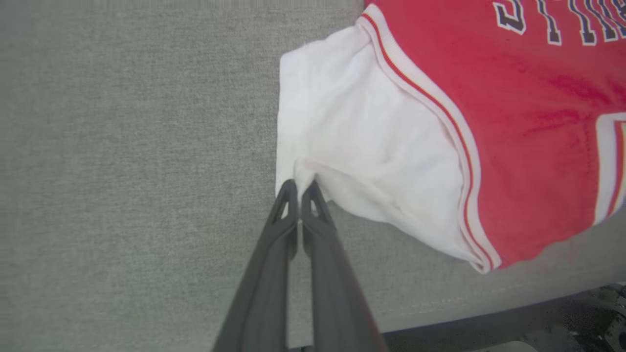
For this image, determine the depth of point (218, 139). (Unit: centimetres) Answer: approx. 13 cm
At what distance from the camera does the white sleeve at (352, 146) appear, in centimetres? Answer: approx. 14 cm
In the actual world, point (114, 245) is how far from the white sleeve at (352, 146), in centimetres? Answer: approx. 14 cm
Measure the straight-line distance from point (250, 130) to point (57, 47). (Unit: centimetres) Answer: approx. 14 cm
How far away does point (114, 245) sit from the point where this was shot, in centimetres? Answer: approx. 12 cm
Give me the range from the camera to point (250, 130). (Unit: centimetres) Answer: approx. 13 cm
